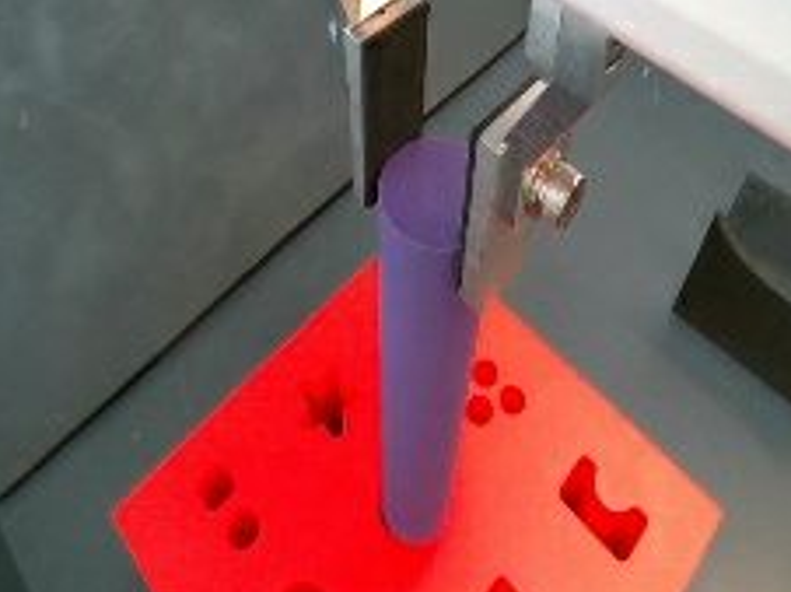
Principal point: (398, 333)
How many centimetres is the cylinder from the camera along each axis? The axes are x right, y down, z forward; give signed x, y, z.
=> (0.9, 0.1, 17.1)
